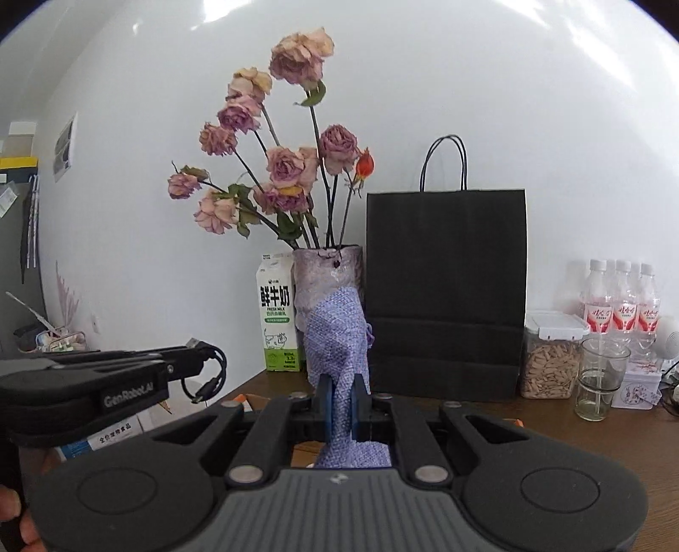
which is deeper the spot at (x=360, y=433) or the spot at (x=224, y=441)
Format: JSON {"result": "spot at (x=360, y=433)"}
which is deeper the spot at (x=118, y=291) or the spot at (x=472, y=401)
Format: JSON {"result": "spot at (x=118, y=291)"}
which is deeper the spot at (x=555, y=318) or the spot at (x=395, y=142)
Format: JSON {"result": "spot at (x=395, y=142)"}
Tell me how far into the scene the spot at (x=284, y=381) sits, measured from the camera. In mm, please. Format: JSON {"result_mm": 588}
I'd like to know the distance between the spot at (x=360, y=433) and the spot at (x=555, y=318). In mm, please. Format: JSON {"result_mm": 495}
